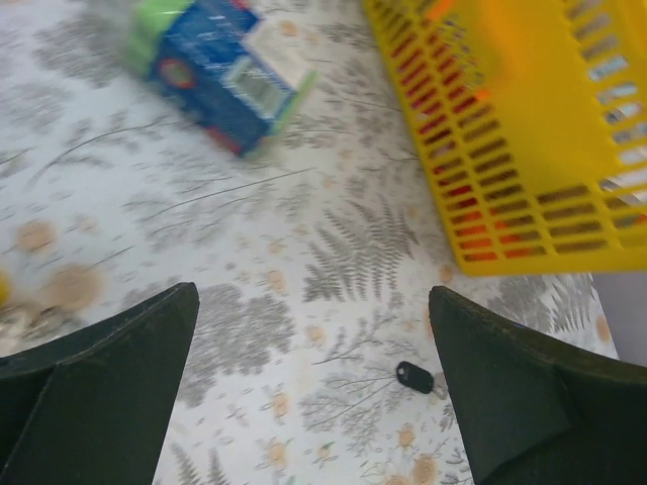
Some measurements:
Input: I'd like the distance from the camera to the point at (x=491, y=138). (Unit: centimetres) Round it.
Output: 37 centimetres.
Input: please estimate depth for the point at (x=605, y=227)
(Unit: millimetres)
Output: 309 millimetres.
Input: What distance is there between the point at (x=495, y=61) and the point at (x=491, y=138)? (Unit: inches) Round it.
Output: 3 inches.
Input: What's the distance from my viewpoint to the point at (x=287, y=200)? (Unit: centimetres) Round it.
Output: 35 centimetres.
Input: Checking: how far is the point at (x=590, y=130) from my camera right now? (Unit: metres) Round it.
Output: 0.29 metres.
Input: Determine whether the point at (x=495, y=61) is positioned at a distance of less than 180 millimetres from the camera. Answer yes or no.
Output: No.
